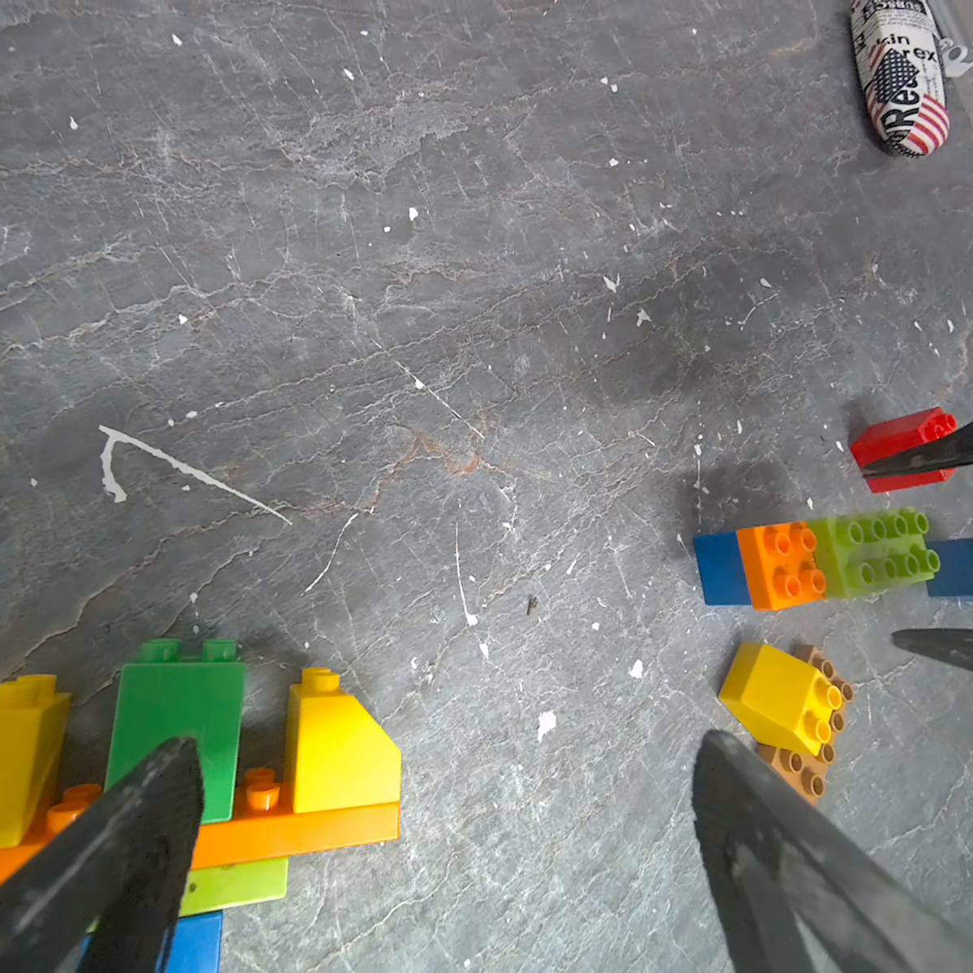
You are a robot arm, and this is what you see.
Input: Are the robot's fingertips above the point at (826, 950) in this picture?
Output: Yes.
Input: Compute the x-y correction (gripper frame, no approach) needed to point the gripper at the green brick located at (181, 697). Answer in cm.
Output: Move the gripper 7.1cm to the left and 3.0cm down.
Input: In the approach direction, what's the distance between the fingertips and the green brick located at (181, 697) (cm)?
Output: 4.2cm along the approach axis.
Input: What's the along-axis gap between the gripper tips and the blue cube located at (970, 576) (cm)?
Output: 19.2cm ahead.
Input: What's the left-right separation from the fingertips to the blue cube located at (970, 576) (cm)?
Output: From here, 30.6cm to the right.
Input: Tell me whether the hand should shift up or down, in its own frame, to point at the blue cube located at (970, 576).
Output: In the tool frame, pointing straight at the blue cube located at (970, 576) requires the gripper to move down.
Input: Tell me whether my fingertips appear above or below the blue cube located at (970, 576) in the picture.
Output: The fingertips appear below the blue cube located at (970, 576) in the picture.
